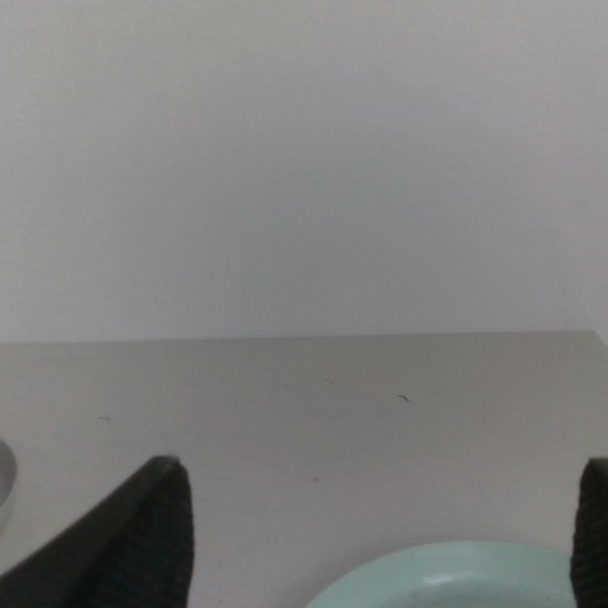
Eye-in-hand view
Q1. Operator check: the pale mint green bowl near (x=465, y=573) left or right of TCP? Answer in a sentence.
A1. To line up with the pale mint green bowl near (x=465, y=573), the gripper must shift right.

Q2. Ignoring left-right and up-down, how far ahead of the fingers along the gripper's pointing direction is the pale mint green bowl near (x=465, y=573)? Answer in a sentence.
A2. For the fingertips to be even with the pale mint green bowl near (x=465, y=573), the arm must advance 0.199 metres.

